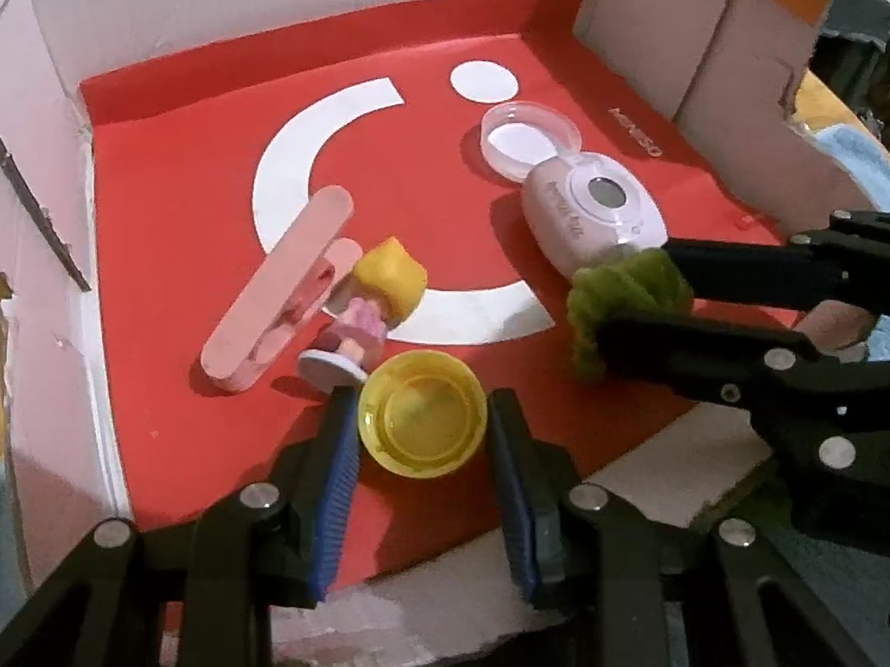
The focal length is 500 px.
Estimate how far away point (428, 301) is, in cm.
15.5
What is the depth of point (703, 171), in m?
0.20
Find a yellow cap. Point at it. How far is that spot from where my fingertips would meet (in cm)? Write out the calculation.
Where the fingertips would meet: at (422, 406), depth ≈ 13.1 cm
Yellow cap: at (424, 404), depth ≈ 11.5 cm
Forward = object depth − fingertip depth = 11.5 − 13.1 = -1.6 cm
Right of the fingertips ≈ 0.0 cm
Down from the fingertips ≈ -0.5 cm
Straight-line distance = √(forward² + right² + down²) = √((-1.6)² + 0.0² + (-0.5)²) = 1.7 cm
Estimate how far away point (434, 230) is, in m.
0.17
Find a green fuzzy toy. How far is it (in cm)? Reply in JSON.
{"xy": [638, 281], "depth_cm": 12.7}
